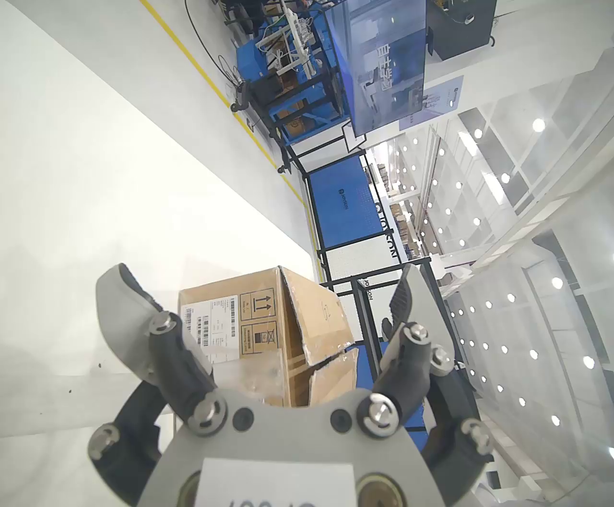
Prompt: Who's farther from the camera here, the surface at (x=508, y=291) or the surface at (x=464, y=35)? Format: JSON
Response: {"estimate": "surface at (x=508, y=291)"}

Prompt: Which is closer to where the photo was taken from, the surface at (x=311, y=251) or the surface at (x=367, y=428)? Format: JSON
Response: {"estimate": "surface at (x=367, y=428)"}

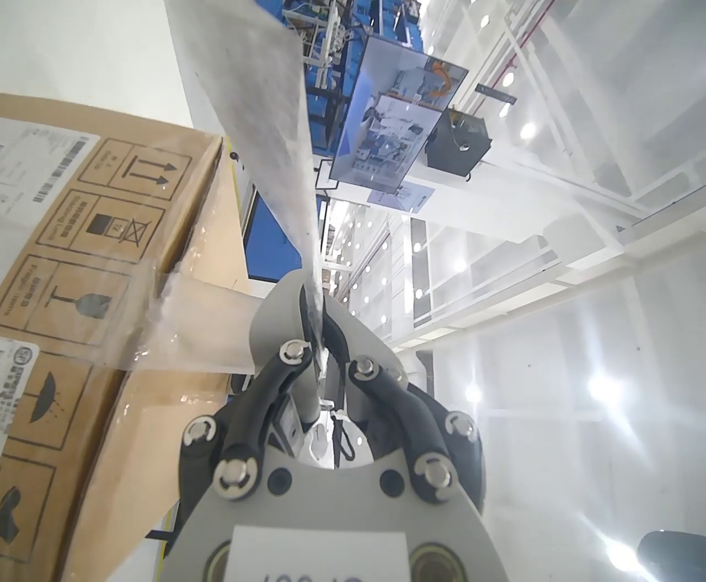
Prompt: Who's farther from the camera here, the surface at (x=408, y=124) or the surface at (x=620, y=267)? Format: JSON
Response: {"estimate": "surface at (x=620, y=267)"}

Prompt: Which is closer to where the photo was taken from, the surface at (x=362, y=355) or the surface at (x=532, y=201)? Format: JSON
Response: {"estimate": "surface at (x=362, y=355)"}

